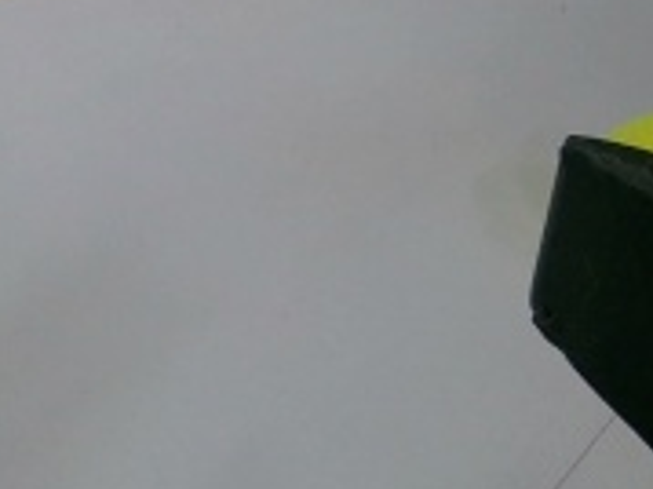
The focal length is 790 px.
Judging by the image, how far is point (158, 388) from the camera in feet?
0.809

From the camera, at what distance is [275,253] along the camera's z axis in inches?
11.73

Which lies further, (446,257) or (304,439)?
(446,257)

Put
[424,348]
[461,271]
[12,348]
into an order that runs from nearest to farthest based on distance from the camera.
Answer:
[12,348] → [424,348] → [461,271]

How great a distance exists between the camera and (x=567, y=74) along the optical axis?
0.441 m

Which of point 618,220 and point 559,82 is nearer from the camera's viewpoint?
point 618,220

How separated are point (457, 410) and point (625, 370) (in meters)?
0.194

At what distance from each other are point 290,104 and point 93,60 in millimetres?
88

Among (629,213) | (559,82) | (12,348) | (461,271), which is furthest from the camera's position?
(559,82)

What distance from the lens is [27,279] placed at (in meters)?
0.253

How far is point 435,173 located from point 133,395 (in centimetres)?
17.5

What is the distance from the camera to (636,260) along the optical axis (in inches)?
3.63

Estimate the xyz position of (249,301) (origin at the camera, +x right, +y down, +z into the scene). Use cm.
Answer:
(-2.8, 2.0, 28.1)

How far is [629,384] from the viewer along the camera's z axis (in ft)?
0.309

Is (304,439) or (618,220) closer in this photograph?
(618,220)

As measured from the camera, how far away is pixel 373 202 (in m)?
0.332

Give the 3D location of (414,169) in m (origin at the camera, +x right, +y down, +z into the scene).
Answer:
(0.036, -0.032, 0.354)

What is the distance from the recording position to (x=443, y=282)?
31.8cm

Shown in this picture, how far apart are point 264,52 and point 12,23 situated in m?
0.115

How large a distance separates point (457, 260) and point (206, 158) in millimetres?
108

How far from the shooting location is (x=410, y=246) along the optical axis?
32.4cm

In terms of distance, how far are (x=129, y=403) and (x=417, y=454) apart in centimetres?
9.5

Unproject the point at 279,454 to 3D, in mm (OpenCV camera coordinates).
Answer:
(-15, 65, 248)
